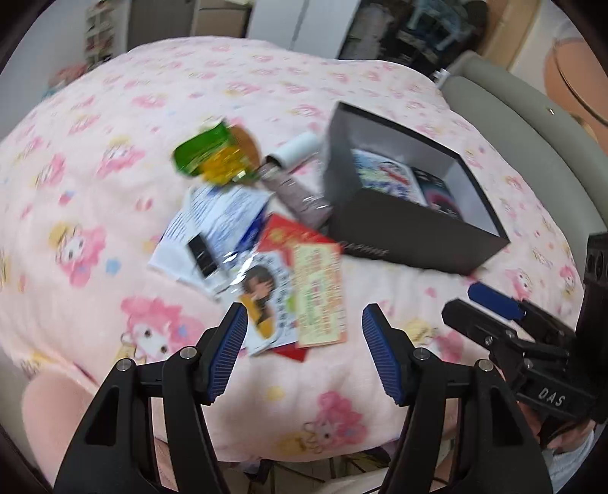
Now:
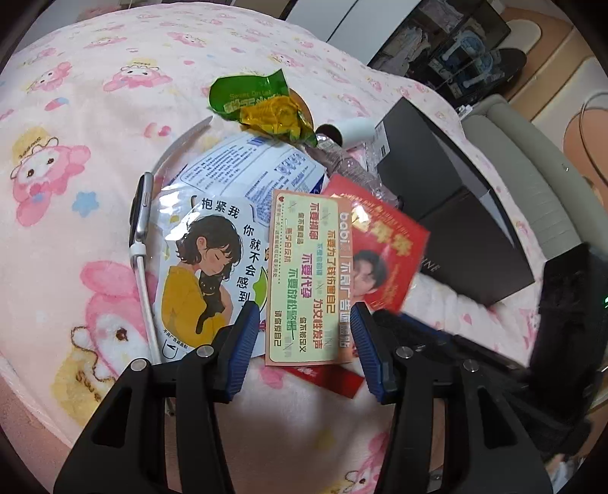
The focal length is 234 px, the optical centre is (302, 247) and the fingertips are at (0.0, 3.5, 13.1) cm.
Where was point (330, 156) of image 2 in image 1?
[273, 184]
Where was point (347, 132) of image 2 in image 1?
[289, 155]
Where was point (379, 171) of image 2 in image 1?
[324, 179]
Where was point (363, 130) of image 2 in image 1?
[307, 146]
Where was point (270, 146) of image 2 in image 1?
[222, 194]
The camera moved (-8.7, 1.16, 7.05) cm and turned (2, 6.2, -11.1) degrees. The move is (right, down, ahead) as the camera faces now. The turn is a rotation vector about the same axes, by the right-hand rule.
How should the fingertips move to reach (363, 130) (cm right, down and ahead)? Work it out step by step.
In image 1: (307, 146)
Lens distortion: too large to triangulate
Depth by eye ≈ 28.4 cm
Right of the camera ≈ 8.4 cm
Down from the camera ≈ -16.1 cm
From the fingertips = (right, down, depth) - fingertips = (8.4, -16.1, 28.4) - (0.0, 3.5, 13.1) = (8.4, -19.6, 15.3) cm
Between the fingers? no
